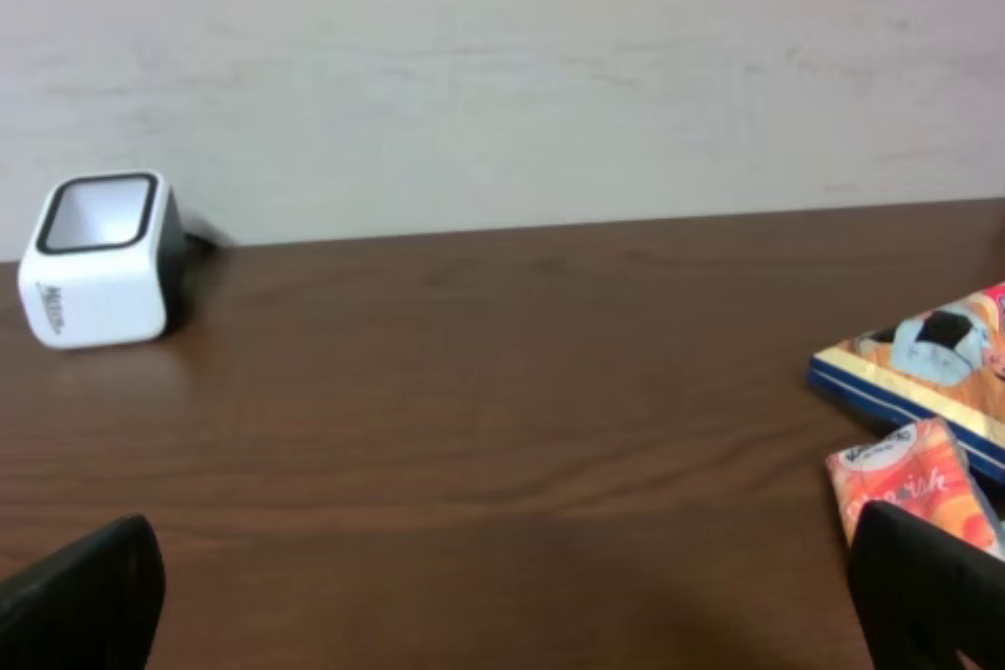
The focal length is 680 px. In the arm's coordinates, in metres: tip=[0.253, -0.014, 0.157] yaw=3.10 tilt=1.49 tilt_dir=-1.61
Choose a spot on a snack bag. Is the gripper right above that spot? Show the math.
Snack bag: pixel (907, 471)
Where the gripper would land: below the picture
Gap right in the picture ≈ 0.175 m
Gap up in the picture ≈ 0.166 m
Picture right, in the arm's axes = (cos(yaw), sin(yaw)) = (cos(3.10), sin(3.10)) = (-0.999, 0.042)
Picture up, in the arm's axes = (-sin(yaw), cos(yaw)) = (-0.042, -0.999)
Move = gap right × picture right + gap up × picture up = 0.175 × (-0.999, 0.042) + 0.166 × (-0.042, -0.999) = (-0.182, -0.158) m
Target = tip + move = (0.253, -0.014) + (-0.182, -0.158) = (0.071, -0.172) m
Distance to move = √((-0.182)² + (-0.158)²) = 0.241 m
Lined up (within 0.02 m)? 0.241 ≥ 0.02, so no
